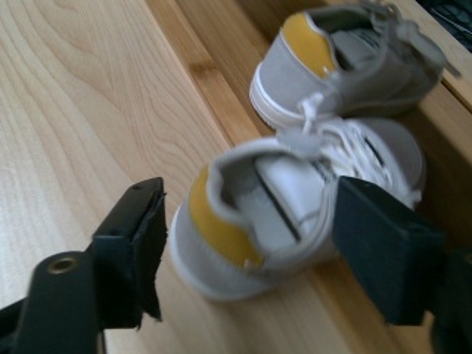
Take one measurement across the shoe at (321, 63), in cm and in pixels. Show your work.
Real size ≈ 12.4 cm
Edge pixels: (256, 71), (440, 51)
Size in pixels = √((440 − 256)² + (71 − 51)²) = 185 px
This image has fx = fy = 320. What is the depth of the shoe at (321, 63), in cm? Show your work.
Distance from the camera = focal length × real size ÷ size in pixels = 320 × 12.4 ÷ 185 = 21.4 cm
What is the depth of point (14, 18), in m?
0.25
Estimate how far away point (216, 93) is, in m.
0.24
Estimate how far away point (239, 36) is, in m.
0.27
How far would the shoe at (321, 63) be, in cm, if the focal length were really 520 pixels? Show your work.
Distance from the camera = focal length × real size ÷ size in pixels = 520 × 12.4 ÷ 185 = 34.9 cm
